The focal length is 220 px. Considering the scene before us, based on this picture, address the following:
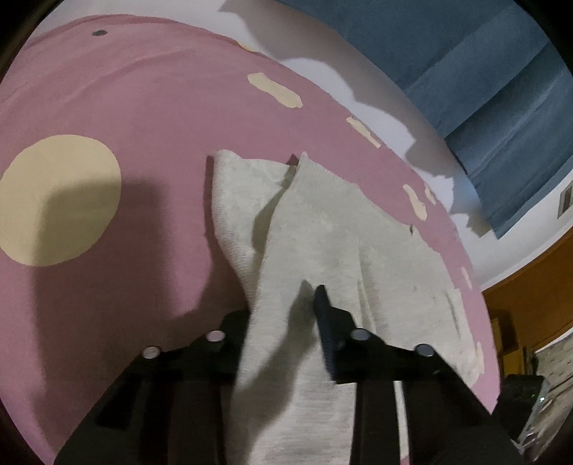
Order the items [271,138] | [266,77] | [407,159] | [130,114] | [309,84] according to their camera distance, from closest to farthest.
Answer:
[130,114], [271,138], [266,77], [309,84], [407,159]

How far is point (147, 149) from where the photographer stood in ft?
0.37

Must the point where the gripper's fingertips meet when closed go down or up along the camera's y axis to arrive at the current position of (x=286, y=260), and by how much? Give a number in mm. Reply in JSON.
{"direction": "up", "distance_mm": 22}

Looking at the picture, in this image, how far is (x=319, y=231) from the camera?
161 mm

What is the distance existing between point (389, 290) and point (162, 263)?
180mm

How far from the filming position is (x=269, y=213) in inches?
5.69

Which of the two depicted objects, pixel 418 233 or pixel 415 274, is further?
pixel 418 233

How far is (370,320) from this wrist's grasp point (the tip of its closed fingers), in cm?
6.6

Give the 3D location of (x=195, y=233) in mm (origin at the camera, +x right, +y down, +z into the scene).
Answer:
(-48, -3, 108)

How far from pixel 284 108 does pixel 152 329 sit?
29.5cm

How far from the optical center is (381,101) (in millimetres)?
529

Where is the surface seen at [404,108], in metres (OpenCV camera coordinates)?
(0.370, -0.412, 0.535)

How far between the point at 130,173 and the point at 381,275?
20.9 cm

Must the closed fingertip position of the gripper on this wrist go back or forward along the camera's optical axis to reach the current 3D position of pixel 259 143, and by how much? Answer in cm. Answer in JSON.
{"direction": "forward", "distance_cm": 5.5}

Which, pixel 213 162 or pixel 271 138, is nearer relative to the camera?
pixel 213 162

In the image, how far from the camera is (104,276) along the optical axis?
0.227ft

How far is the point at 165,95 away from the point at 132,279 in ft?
0.55

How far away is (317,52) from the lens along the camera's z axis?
0.43 metres

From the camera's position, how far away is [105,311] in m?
0.06

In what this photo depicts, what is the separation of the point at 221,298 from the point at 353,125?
0.47m

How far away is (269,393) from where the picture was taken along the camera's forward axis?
0.08 meters

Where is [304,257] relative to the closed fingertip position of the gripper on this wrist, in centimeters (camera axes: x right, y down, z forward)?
(1.1, -2.3, 0.8)

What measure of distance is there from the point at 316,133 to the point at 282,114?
56 mm

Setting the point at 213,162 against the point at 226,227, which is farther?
the point at 213,162

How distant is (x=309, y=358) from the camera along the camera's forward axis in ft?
0.34

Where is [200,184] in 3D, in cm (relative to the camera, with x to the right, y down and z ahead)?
(-5.4, -3.3, 12.5)

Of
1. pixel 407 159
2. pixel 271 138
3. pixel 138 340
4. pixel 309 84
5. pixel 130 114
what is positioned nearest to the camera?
pixel 138 340
